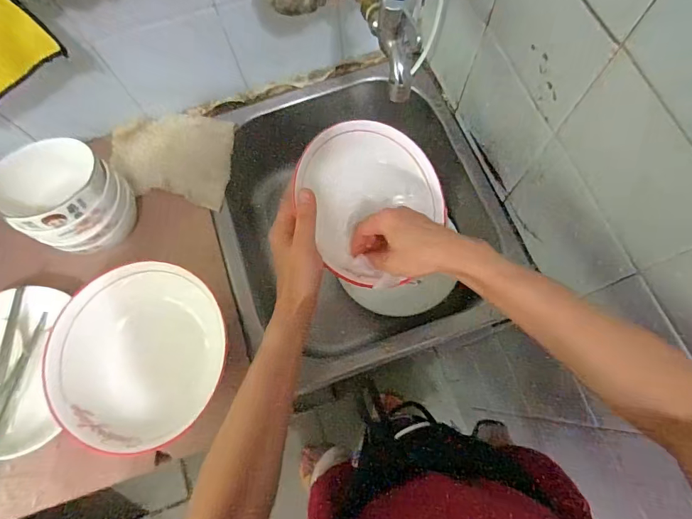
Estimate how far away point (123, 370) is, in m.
0.386
